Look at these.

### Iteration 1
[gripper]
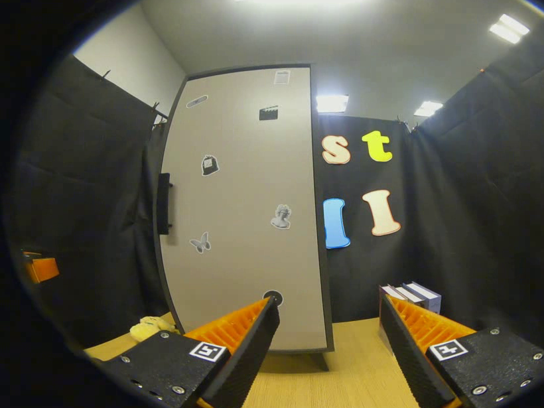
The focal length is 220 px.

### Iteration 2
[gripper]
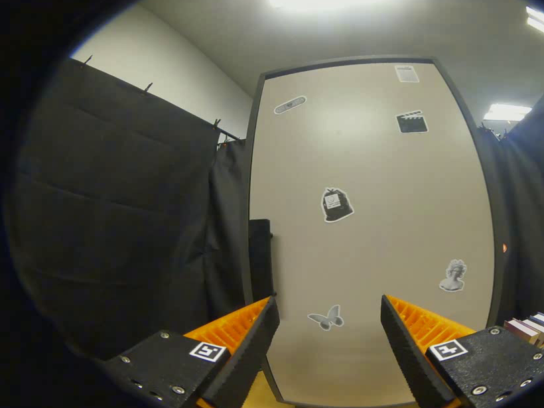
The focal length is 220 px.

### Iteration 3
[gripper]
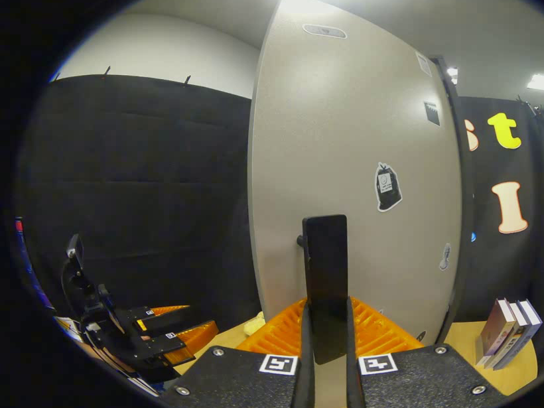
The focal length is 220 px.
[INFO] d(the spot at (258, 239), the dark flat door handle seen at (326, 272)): 5.5 cm
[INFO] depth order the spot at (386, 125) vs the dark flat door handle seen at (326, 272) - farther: the spot at (386, 125)
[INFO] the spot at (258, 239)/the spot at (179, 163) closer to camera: the spot at (258, 239)
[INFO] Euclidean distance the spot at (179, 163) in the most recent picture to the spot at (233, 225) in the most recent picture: 51.0 cm
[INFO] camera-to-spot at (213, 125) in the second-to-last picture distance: 147.4 cm
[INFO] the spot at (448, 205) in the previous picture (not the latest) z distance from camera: 20.6 cm
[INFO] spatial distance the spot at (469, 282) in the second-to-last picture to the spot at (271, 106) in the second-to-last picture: 47.9 cm
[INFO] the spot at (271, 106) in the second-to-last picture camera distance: 38.6 cm
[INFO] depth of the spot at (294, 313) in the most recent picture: 13.2 cm
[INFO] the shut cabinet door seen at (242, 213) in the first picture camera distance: 45.7 cm
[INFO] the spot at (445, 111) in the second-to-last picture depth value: 21.8 cm
